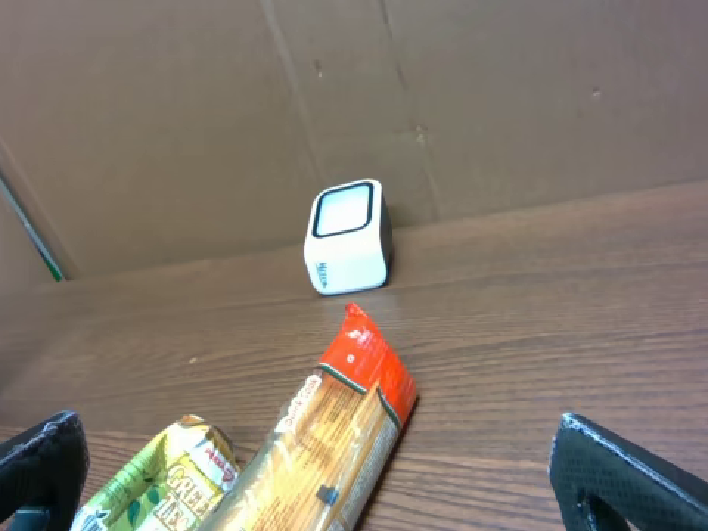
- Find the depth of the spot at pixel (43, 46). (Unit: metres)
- 0.725 m.
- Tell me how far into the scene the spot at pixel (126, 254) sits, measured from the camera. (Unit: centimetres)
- 90.0 cm.
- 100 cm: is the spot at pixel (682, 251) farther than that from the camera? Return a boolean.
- False
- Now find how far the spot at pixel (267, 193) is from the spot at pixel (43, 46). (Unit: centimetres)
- 44.2 cm.
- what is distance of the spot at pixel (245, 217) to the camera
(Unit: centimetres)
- 75.6 cm.
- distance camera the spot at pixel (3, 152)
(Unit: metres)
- 0.882 m.
